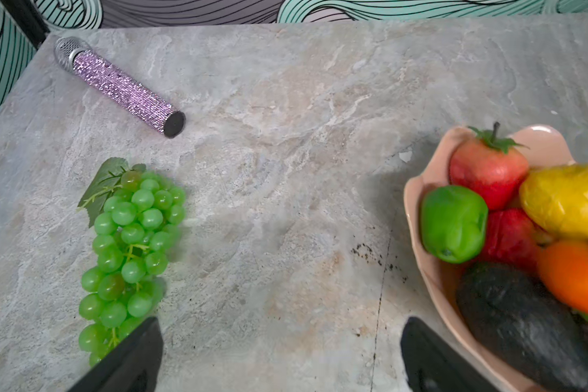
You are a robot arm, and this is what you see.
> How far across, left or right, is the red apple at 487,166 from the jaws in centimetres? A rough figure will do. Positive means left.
-18
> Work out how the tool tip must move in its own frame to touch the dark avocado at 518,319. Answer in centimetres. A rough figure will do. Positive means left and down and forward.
(-15, 7, 5)
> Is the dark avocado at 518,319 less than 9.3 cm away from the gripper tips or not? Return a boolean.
false
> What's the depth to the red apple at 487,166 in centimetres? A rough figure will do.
24
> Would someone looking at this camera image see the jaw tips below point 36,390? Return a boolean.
false
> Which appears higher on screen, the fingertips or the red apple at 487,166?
the red apple at 487,166
